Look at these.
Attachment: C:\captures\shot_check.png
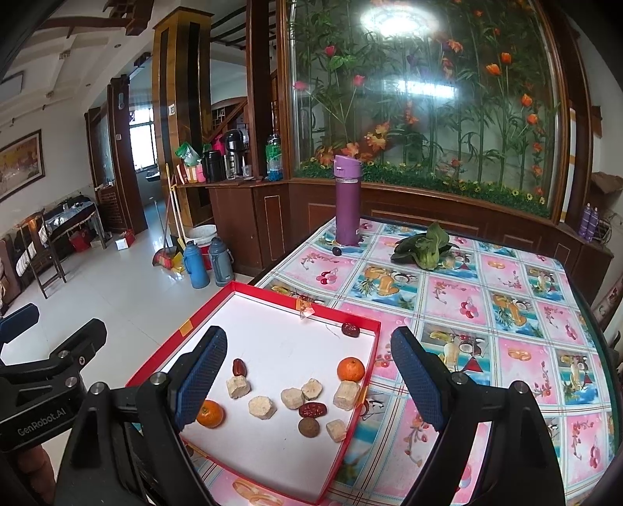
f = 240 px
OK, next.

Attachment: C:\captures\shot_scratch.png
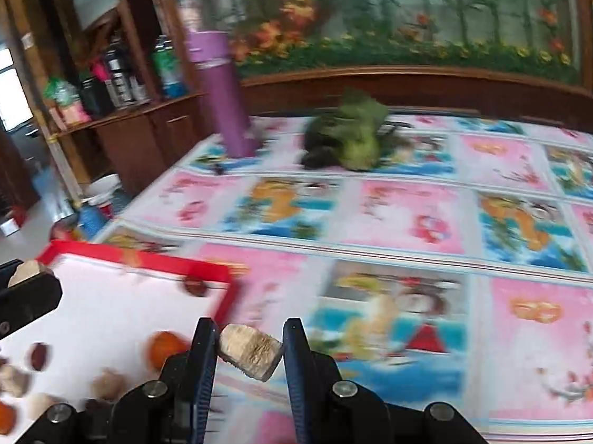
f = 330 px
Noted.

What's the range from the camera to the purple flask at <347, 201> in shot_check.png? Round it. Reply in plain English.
The purple flask at <347, 201> in shot_check.png is at a depth of 22 inches.
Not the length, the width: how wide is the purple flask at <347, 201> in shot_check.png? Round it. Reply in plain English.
The purple flask at <347, 201> in shot_check.png measures 2 inches across.
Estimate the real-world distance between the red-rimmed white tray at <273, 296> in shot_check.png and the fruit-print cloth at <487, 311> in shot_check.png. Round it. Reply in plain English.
From the red-rimmed white tray at <273, 296> in shot_check.png to the fruit-print cloth at <487, 311> in shot_check.png it is 15 inches.
